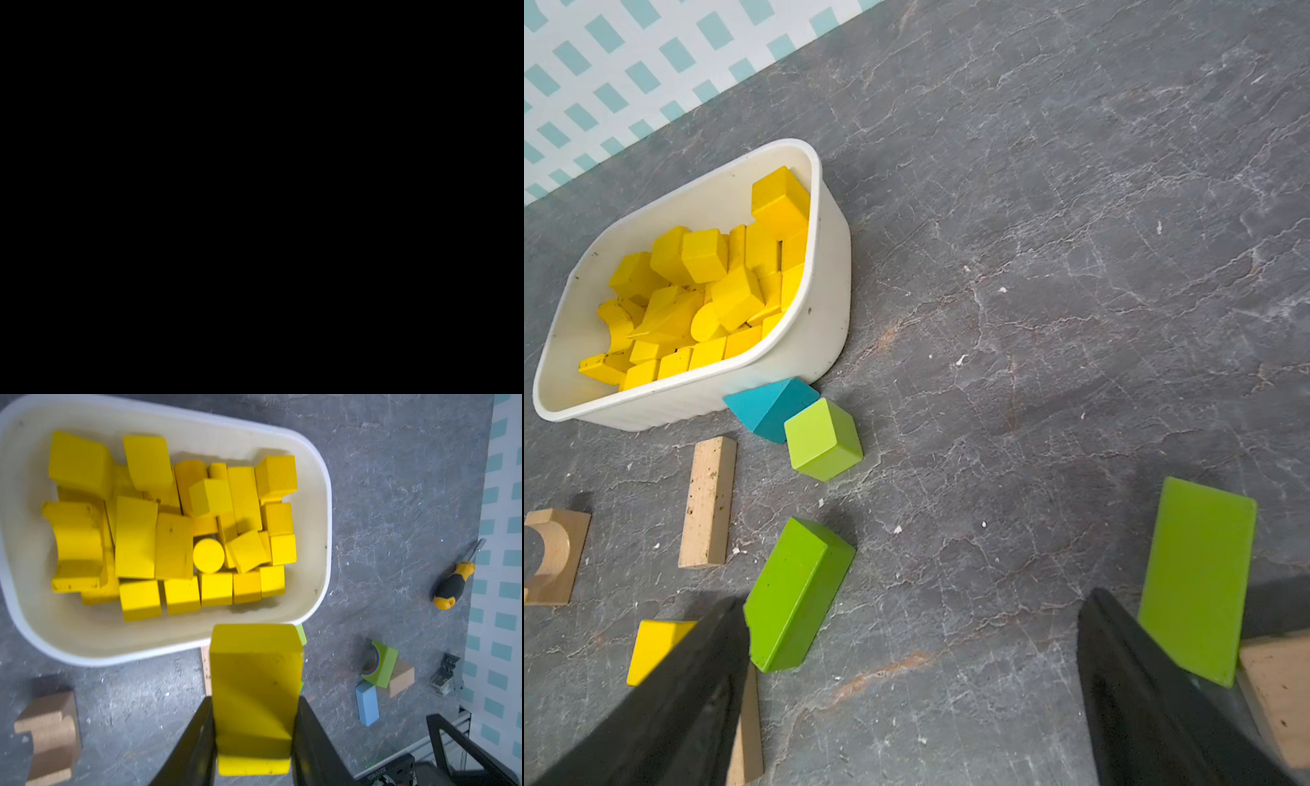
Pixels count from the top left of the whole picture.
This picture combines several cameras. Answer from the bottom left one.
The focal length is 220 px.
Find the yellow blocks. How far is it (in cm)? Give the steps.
Location: (173, 529)
Opposite edges: (174, 513), (174, 578)
Size in the image = 578 - 513 = 65 px
Real size ≈ 5.4 cm
Distance = focal length · real size / size in the image = 220 · 5.4 / 65 = 18.3 cm
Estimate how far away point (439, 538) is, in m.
0.40
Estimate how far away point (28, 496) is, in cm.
14.1
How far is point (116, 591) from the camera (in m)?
0.19
